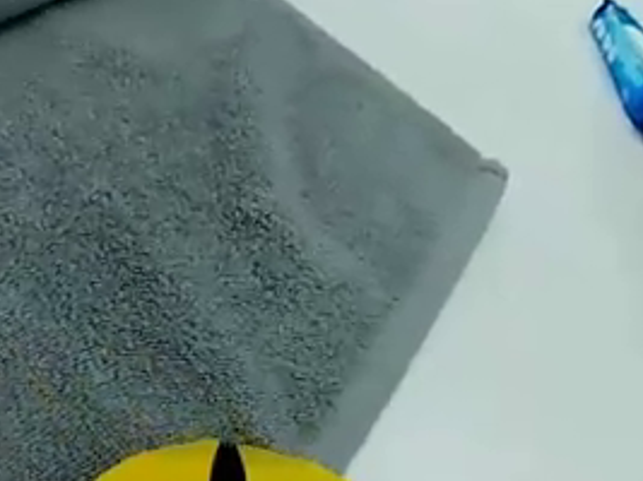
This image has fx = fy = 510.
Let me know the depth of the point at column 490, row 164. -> It's about 20.4 cm away.
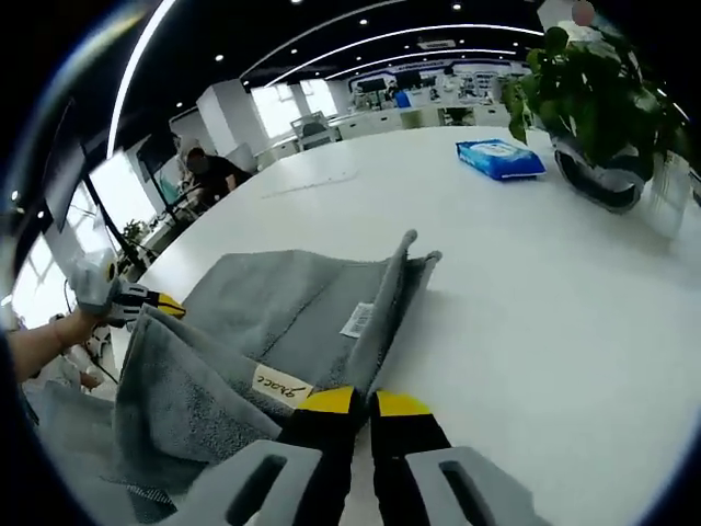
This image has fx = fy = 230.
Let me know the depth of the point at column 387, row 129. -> It's about 212.1 cm away.
